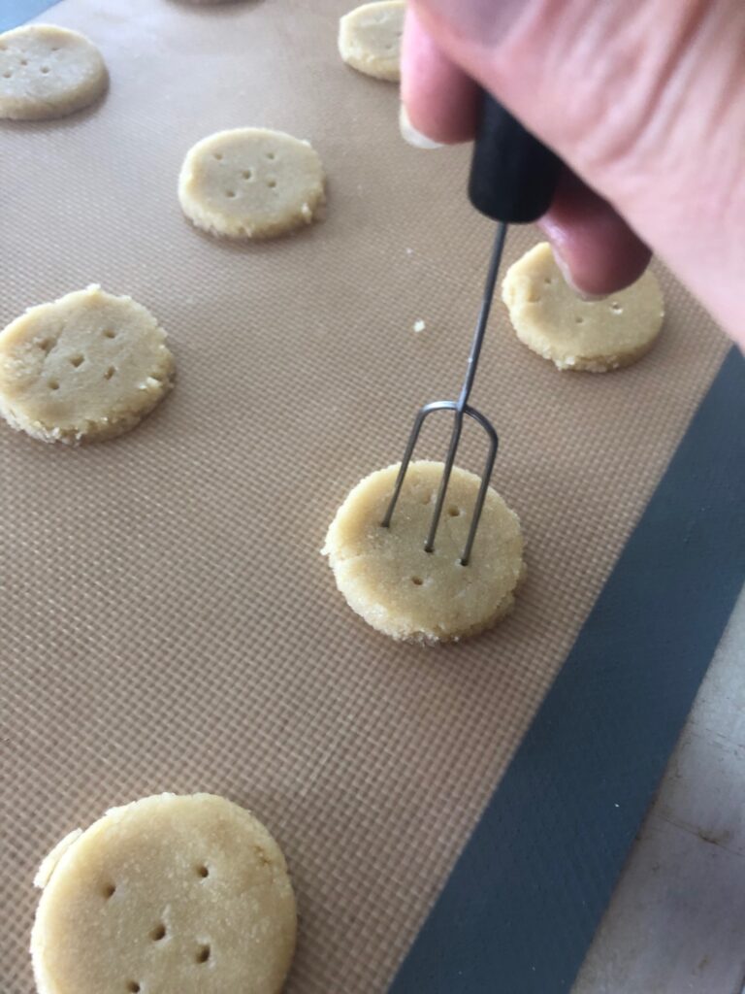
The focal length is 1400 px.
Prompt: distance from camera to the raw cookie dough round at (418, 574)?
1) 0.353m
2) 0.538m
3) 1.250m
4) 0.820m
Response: 1

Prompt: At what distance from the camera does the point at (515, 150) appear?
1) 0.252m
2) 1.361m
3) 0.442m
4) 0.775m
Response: 1

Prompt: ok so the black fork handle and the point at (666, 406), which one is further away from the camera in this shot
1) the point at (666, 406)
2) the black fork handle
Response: 1

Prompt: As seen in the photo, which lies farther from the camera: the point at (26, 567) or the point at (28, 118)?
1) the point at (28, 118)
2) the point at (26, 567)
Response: 1

